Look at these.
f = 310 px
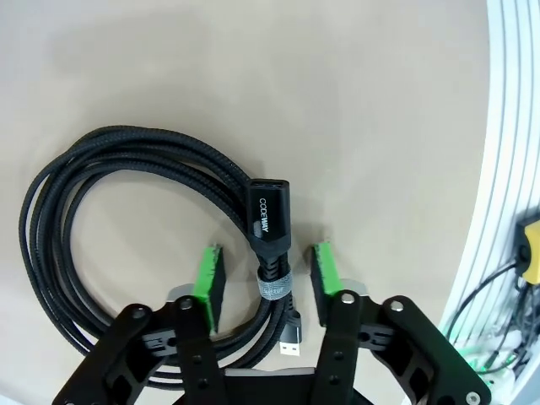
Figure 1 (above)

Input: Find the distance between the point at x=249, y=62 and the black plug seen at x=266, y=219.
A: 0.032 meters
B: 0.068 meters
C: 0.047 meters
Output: B
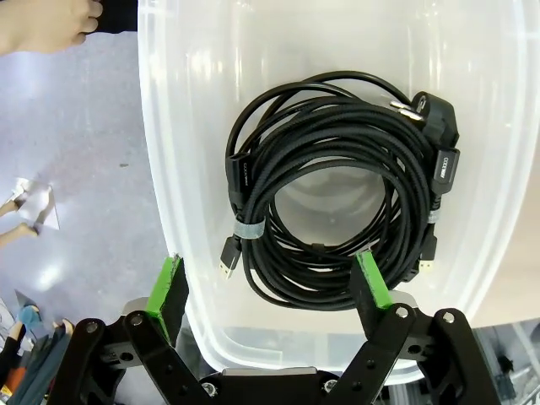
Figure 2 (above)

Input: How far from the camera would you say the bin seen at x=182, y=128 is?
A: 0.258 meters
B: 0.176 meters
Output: B
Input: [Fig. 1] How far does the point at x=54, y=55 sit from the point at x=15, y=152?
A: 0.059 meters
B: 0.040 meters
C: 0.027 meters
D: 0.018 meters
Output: A
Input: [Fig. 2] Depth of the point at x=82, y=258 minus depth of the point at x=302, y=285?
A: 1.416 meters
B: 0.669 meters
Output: A
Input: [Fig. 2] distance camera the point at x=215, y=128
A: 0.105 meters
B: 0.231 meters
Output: B
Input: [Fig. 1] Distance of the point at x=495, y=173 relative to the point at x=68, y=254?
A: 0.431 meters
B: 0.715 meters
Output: A
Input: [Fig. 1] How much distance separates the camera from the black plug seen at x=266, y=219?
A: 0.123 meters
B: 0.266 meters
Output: A
